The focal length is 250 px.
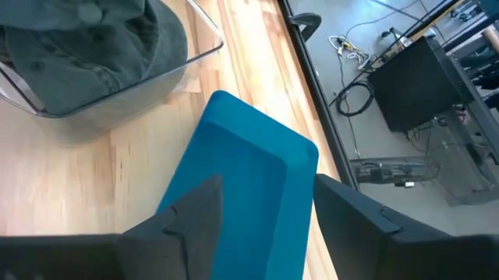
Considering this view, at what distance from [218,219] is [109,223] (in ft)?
0.81

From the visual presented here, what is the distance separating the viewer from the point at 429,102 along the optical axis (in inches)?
78.77

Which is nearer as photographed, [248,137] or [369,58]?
[248,137]

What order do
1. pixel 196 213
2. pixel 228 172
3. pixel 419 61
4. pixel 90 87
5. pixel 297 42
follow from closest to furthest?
1. pixel 196 213
2. pixel 90 87
3. pixel 228 172
4. pixel 297 42
5. pixel 419 61

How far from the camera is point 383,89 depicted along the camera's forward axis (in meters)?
2.31

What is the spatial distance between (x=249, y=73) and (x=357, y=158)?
1.65m

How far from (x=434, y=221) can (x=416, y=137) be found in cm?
76.6

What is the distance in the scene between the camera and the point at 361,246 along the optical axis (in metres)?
0.07

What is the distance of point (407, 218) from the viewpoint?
0.07 m

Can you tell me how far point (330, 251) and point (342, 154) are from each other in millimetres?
434

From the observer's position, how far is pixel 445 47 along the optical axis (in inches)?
88.56

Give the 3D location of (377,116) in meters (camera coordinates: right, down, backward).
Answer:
(1.160, -0.219, -2.249)

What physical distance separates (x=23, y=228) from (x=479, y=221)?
324.7 cm

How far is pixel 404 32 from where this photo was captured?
313.1 centimetres

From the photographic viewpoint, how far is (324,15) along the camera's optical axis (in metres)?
2.58

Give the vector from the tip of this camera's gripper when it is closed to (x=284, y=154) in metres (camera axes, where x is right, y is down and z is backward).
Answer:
(0.052, 0.002, -0.314)

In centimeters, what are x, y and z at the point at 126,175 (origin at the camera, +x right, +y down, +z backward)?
(-15.0, 4.2, -31.2)

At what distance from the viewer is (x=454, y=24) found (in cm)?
273.1

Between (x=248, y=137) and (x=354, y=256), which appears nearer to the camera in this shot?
(x=354, y=256)

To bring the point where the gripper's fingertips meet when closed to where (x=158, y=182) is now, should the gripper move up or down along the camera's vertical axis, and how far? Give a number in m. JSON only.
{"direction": "down", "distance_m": 0.036}

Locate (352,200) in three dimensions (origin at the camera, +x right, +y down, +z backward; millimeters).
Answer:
(34, 19, -80)

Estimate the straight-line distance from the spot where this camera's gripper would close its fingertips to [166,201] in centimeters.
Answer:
24.5

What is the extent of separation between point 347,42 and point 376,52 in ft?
1.63

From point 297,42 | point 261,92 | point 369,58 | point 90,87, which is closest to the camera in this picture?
point 90,87

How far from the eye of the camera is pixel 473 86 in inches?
80.45

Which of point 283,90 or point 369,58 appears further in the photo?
point 369,58

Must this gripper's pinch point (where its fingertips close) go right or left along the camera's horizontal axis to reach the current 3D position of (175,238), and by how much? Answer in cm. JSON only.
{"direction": "left", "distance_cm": 2.6}
